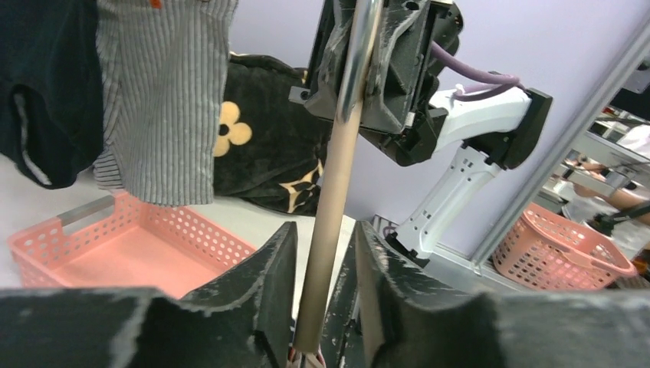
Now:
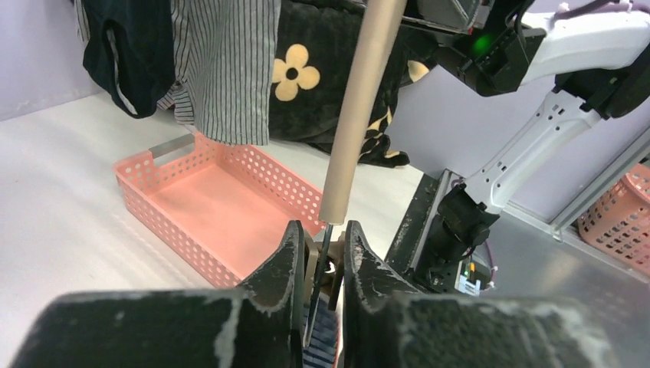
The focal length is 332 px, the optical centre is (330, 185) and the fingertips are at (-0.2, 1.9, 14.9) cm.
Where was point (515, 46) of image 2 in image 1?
[425, 127]
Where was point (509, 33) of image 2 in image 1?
[419, 116]
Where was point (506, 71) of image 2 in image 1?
[420, 146]
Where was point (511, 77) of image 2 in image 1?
[424, 150]
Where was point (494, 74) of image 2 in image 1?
[410, 150]
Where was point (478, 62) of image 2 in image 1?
[396, 139]
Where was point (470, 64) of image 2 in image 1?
[389, 140]
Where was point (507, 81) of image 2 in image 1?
[421, 153]
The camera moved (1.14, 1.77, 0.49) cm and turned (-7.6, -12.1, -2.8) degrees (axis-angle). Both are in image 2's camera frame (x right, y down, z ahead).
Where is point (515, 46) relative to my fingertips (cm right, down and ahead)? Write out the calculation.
Same point in image 1: (425, 127)
Lens distortion: too large to triangulate
Depth by eye ~ 27.0 cm
Right of the camera ~ 15.2 cm
Down from the camera ~ -11.4 cm
Offset = (right, down, depth) - fingertips = (15.2, -11.4, 27.0) - (-0.2, 1.9, 14.9) = (15.4, -13.3, 12.1) cm
Between the fingers? no
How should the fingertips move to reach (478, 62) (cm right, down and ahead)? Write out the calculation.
Same point in image 1: (396, 139)
Lens distortion: too large to triangulate
Depth by eye ~ 28.0 cm
Right of the camera = (x - centre x) * depth / focal length = (478 - 330) * 28.0 / 332 = 12.5 cm
Down from the camera = (y - centre y) * depth / focal length = (62 - 185) * 28.0 / 332 = -10.4 cm
Offset = (right, down, depth) - fingertips = (12.5, -10.4, 28.0) - (-0.2, 1.9, 14.9) = (12.7, -12.3, 13.1) cm
Between the fingers? no
